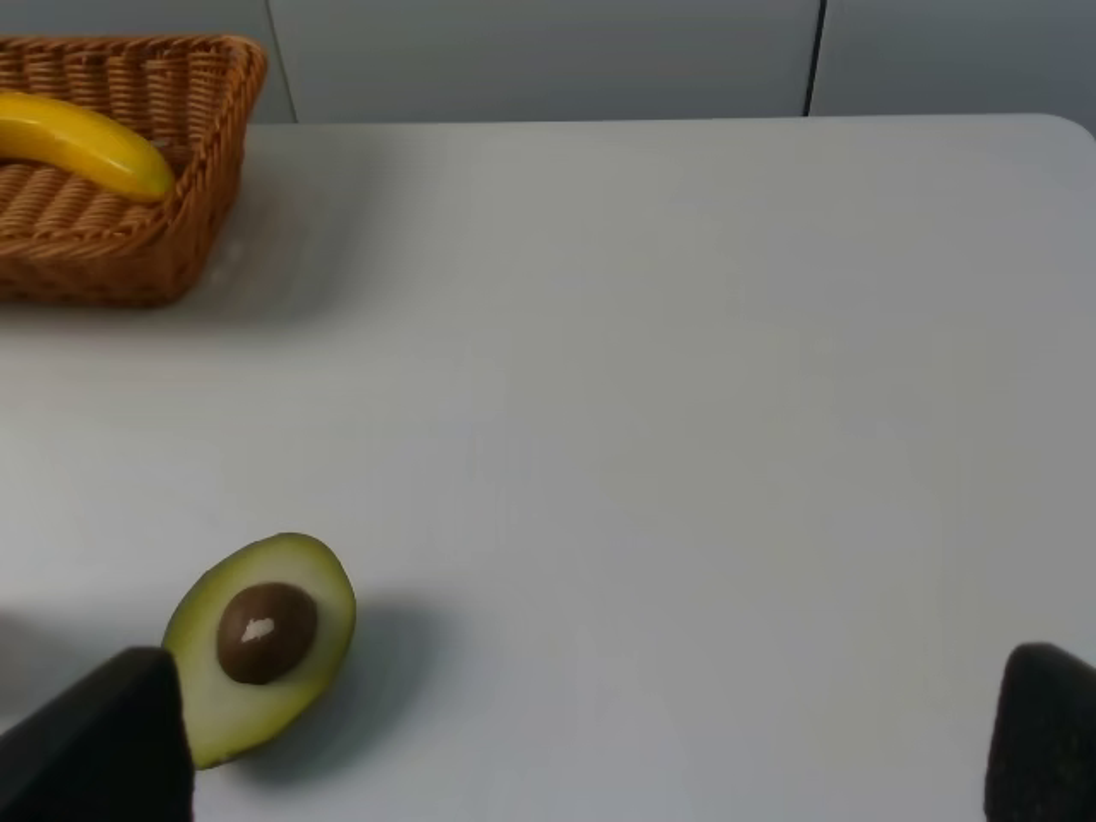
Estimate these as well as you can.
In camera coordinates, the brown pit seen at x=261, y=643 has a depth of 377 millimeters.
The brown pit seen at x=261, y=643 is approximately 35 millimeters in width.
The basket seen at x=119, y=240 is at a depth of 499 millimeters.
